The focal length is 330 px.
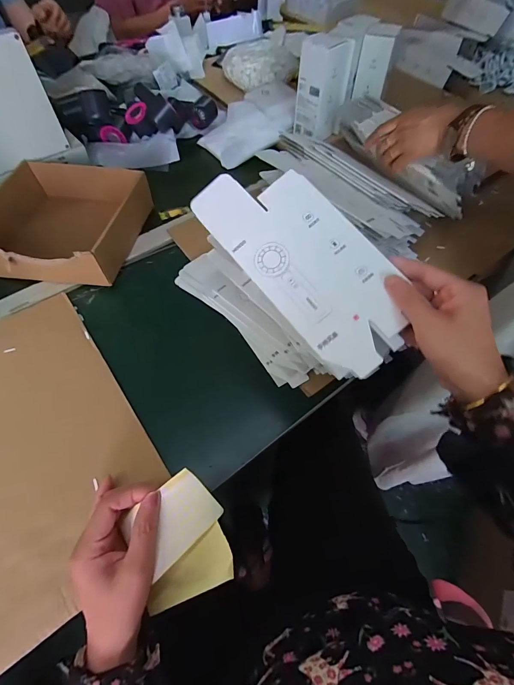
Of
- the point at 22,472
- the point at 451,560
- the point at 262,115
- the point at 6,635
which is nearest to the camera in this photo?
the point at 6,635

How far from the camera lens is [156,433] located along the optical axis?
20.36 inches

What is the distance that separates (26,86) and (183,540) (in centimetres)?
75.5

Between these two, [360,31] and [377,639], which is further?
[360,31]

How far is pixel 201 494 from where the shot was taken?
338 mm

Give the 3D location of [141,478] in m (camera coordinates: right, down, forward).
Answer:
(-0.163, 0.192, 0.459)

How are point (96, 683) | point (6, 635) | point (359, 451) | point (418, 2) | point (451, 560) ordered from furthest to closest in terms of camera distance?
1. point (418, 2)
2. point (451, 560)
3. point (359, 451)
4. point (6, 635)
5. point (96, 683)

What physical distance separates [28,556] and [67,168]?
0.65m

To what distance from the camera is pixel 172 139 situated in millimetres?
735

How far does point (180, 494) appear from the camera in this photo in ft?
1.11

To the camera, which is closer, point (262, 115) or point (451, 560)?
point (262, 115)

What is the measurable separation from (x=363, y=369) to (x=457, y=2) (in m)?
1.28

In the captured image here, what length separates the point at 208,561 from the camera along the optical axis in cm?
33.0

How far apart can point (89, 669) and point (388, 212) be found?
0.65 meters

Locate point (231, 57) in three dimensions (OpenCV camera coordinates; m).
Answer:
(-0.065, -0.732, 0.835)

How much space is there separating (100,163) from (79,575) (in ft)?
2.51

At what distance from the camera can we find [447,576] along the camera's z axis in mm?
940

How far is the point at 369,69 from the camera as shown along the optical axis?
26.62 inches

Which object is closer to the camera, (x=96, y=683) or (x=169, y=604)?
(x=96, y=683)

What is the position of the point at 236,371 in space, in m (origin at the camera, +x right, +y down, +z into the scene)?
(-0.037, 0.053, 0.599)

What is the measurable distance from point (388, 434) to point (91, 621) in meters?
0.82

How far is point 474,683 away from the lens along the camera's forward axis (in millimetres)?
192

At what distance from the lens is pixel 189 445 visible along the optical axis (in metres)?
0.54
